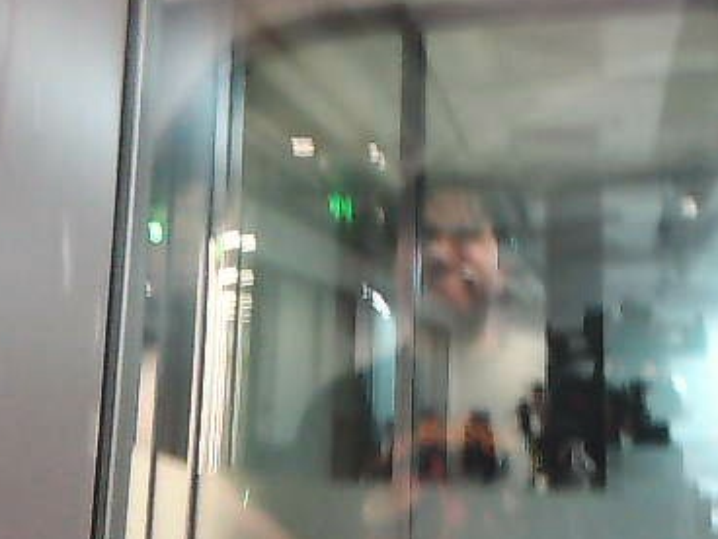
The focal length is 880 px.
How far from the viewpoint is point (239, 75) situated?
3099 millimetres

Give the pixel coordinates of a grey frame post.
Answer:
(26, 291)

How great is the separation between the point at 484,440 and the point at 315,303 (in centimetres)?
72.4

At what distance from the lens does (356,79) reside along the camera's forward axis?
9.532 ft

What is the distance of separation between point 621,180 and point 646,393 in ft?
2.127

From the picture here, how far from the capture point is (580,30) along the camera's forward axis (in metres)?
2.670

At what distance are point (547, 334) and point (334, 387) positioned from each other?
70.6cm

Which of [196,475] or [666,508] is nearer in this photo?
[666,508]

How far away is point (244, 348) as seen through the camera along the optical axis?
120.43 inches

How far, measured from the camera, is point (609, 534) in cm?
247.3

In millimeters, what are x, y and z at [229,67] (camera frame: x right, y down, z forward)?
(-441, -693, 3107)

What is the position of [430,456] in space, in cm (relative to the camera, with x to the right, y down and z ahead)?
(21.8, 57.0, 270.5)

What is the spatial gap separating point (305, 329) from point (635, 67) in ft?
4.389

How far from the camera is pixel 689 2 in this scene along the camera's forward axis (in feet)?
8.485

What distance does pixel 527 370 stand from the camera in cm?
267.1

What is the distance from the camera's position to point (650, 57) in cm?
261.3
